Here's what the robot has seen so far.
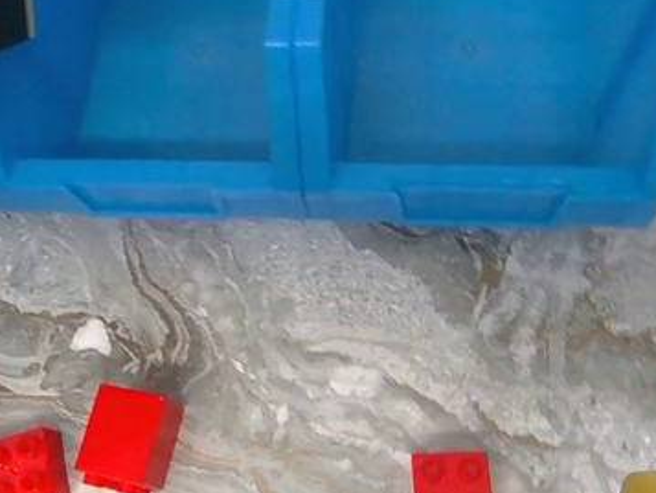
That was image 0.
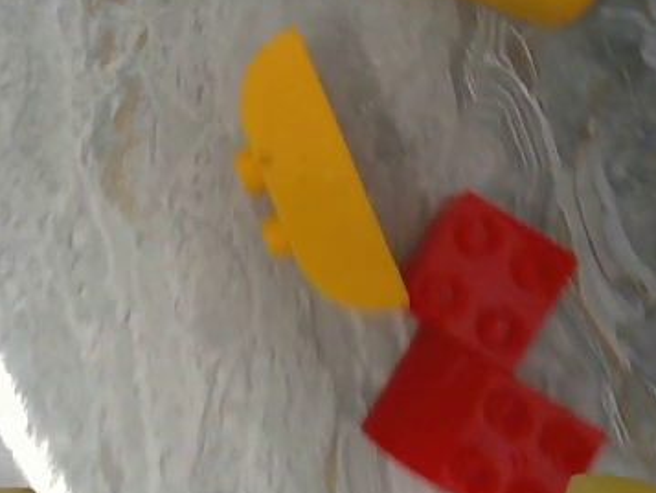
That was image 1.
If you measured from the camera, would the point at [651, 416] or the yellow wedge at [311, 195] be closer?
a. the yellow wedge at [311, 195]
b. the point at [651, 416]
a
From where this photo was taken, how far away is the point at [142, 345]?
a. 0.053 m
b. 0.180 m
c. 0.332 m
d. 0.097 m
b
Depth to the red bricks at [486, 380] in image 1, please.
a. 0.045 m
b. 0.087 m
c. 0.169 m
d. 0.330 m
c
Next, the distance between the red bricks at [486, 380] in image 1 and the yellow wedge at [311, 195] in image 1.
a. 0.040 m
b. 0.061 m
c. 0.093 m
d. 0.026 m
b
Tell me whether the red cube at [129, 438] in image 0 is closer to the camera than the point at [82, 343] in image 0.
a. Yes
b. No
a
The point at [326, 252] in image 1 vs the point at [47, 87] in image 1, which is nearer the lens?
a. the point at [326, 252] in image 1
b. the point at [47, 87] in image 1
a
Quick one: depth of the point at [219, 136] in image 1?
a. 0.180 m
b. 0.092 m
a
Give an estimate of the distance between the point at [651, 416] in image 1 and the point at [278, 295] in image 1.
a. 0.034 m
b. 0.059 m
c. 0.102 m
c
